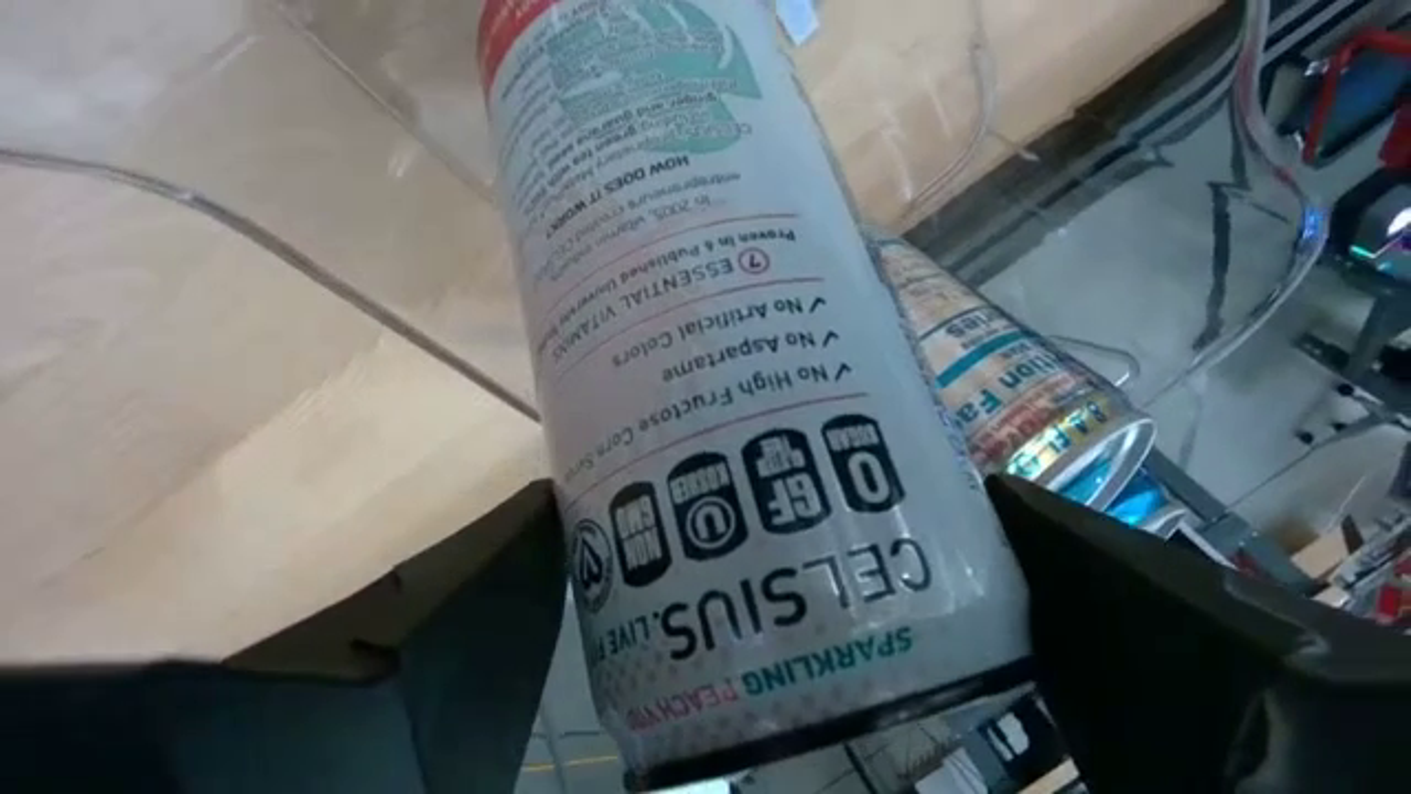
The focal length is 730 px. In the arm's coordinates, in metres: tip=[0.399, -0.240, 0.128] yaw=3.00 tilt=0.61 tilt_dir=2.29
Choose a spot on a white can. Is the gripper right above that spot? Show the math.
White can: pixel (801, 596)
Where the gripper would land: (512, 174)
Error right in the image ≈ -0.011 m, after correcting for the viewing angle (in raw pixels, the point is right of the landing spot)
Error up in the image ≈ 0.018 m, after correcting for the viewing angle (in raw pixels, the point is below the landing spot)
Image right, in the arm's axes = (cos(yaw), sin(yaw)) = (cos(3.00), sin(3.00)) = (-0.990, 0.141)
Image up, in the arm's axes = (-sin(yaw), cos(yaw)) = (-0.141, -0.990)
Move = error right × image right + error up × image up = -0.011 × (-0.990, 0.141) + 0.018 × (-0.141, -0.990) = (0.008, -0.019) m
Goal = tip + move = (0.399, -0.240) + (0.008, -0.019) = (0.407, -0.259) m
Length of the move = √(0.008² + (-0.019)²) = 0.021 m
Lined up (within 0.02 m)? 0.021 ≥ 0.02, so no
